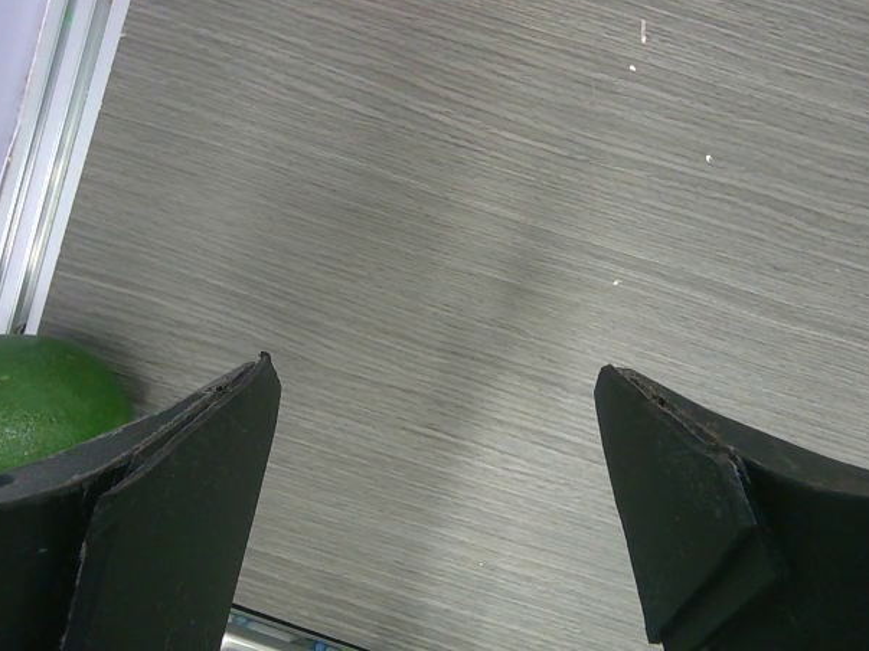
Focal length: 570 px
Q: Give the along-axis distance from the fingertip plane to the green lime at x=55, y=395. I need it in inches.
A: 1.6 inches
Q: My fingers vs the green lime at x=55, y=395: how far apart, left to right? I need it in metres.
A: left: 0.160 metres
